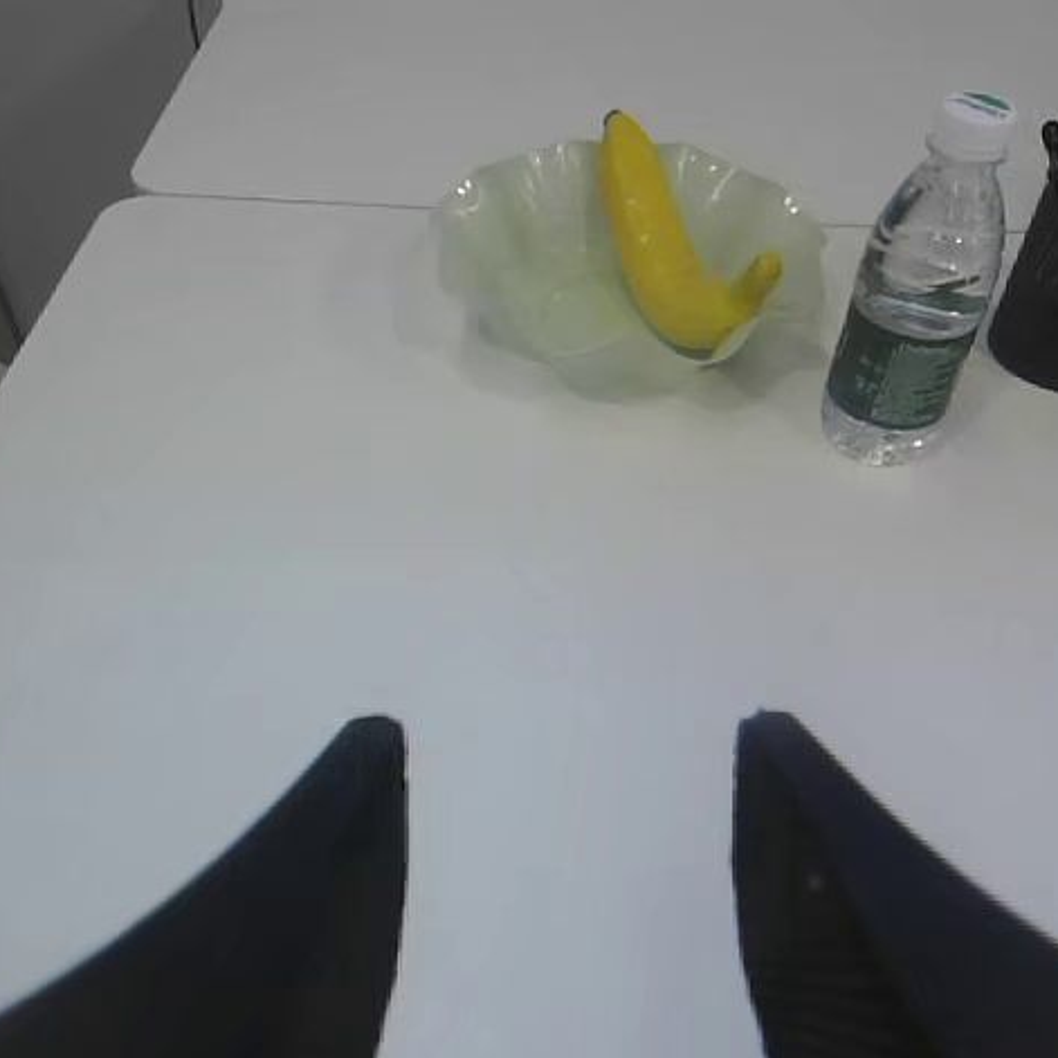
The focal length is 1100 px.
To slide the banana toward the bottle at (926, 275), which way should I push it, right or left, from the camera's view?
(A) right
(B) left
(A)
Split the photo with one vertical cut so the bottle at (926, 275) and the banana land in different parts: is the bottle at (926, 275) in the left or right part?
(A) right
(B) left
(A)
